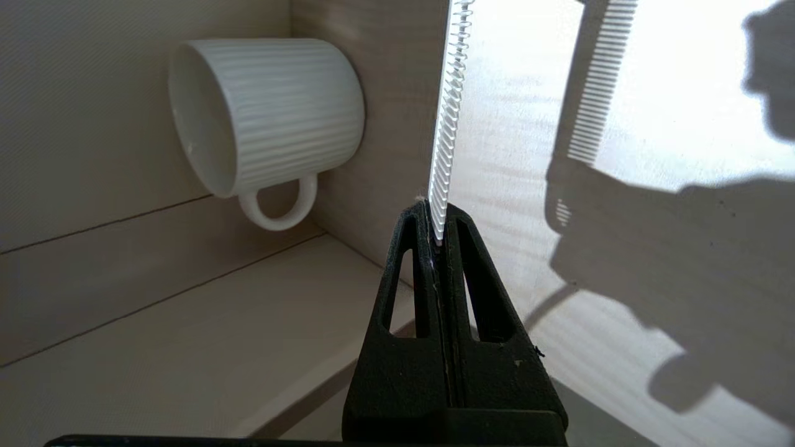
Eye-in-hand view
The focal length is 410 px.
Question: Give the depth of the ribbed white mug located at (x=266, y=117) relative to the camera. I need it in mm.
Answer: approx. 226 millimetres

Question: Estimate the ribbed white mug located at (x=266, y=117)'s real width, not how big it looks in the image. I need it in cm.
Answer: approx. 12.2 centimetres

